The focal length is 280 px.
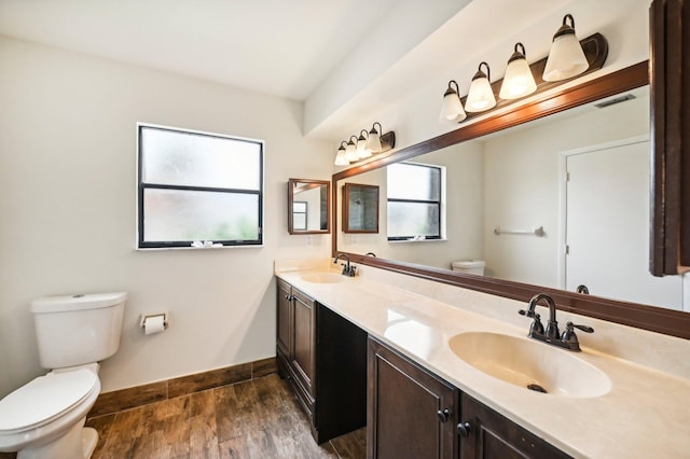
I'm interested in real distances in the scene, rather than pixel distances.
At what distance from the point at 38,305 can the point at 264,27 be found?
2178 millimetres

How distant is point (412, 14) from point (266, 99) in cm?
158

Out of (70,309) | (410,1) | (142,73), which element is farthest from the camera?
(142,73)

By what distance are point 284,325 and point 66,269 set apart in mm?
1552

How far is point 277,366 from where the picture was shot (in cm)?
259

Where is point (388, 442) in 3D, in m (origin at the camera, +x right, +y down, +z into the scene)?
(0.18, 0.89, 1.19)

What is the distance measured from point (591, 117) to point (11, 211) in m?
3.15

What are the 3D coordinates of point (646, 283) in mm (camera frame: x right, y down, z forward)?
(1006, 182, 943)

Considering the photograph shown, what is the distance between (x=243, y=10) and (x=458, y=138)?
1.40 metres

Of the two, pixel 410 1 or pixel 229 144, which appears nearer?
pixel 410 1

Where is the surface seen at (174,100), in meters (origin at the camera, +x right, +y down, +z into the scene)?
(-1.34, -1.01, 2.22)

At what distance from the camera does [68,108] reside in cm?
192

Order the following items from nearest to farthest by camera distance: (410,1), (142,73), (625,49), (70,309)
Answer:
(625,49), (410,1), (70,309), (142,73)

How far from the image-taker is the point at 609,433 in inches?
24.7

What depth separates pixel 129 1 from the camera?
1517mm

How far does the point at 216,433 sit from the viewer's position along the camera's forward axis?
1821 mm

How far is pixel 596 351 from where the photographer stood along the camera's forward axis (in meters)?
1.01

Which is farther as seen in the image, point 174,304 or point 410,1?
point 174,304

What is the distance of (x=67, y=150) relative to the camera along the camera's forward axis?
75.5 inches

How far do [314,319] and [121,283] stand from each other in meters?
1.48

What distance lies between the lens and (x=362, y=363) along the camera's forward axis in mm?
1886

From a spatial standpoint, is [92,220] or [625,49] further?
[92,220]

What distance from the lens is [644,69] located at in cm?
90
